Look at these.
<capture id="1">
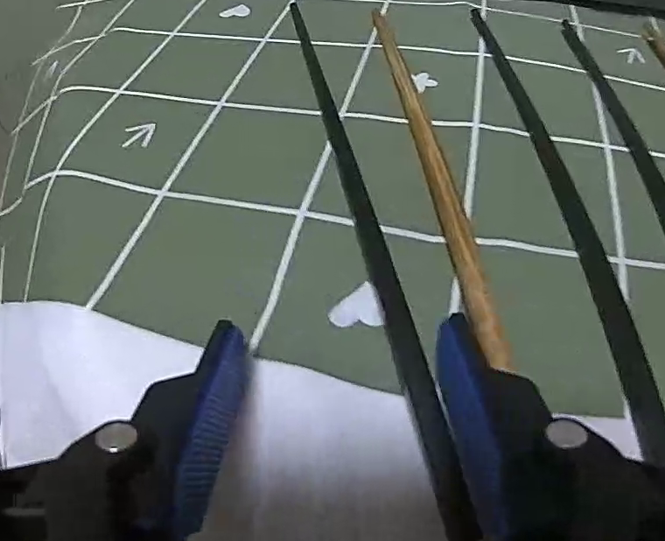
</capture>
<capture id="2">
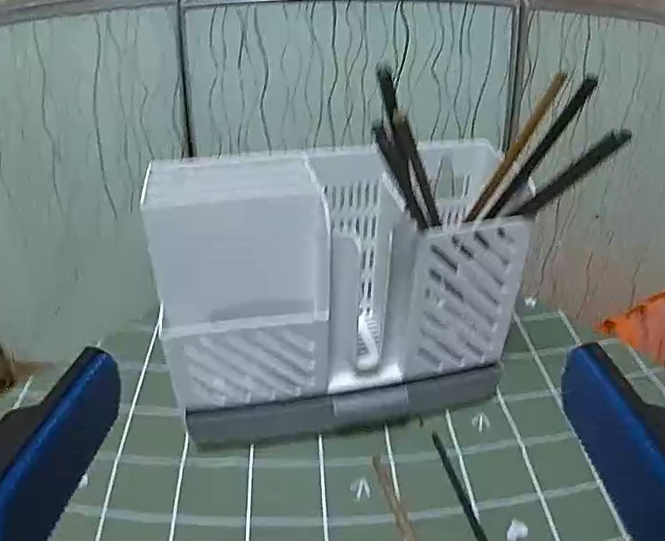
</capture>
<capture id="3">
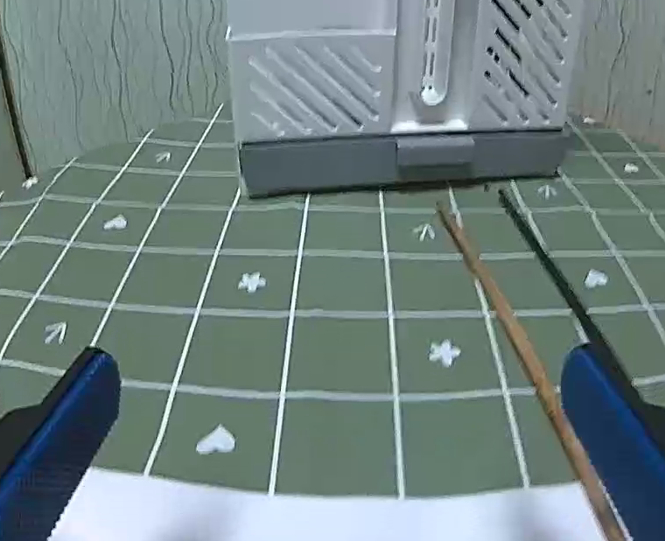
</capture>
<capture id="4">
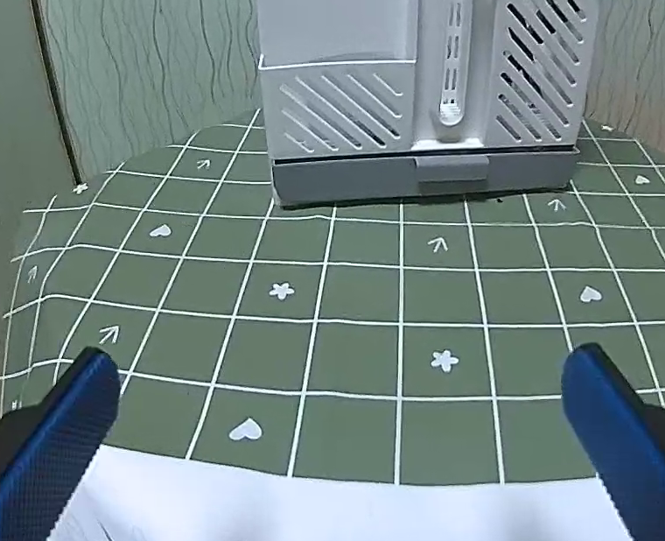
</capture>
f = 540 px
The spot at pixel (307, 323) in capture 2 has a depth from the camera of 326 millimeters.
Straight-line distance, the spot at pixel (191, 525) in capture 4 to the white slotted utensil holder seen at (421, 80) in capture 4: 302 millimeters.
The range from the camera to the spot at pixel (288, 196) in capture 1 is 166 millimeters.
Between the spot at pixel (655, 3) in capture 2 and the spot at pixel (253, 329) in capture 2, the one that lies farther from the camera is the spot at pixel (655, 3) in capture 2.
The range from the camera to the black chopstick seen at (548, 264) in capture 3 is 293 millimeters.
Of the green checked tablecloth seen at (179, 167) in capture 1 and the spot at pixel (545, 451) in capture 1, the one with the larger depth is the green checked tablecloth seen at (179, 167) in capture 1.
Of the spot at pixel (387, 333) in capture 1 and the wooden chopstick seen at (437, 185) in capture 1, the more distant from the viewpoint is the wooden chopstick seen at (437, 185) in capture 1.
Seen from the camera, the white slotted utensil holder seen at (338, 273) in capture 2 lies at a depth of 320 millimeters.
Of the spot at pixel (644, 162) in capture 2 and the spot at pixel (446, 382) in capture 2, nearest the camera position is the spot at pixel (446, 382) in capture 2.
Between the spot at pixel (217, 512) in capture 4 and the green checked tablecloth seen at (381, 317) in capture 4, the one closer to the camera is the spot at pixel (217, 512) in capture 4.
